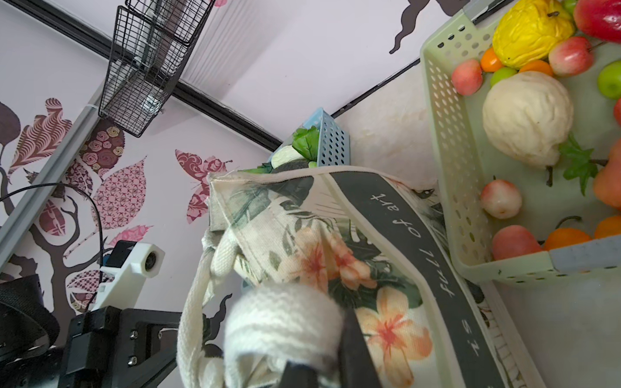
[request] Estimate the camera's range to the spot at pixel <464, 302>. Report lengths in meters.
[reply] Maybe 0.210 meters.
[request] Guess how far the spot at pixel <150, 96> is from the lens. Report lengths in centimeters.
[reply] Its depth is about 59.3 centimeters.
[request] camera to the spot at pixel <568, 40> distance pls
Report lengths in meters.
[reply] It's 0.252 meters away.
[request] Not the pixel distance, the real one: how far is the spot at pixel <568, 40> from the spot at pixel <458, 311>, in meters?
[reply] roughly 0.262 meters
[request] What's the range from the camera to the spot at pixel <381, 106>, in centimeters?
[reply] The camera is 53.9 centimeters from the spot at pixel <381, 106>.
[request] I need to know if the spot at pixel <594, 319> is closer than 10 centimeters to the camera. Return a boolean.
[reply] False
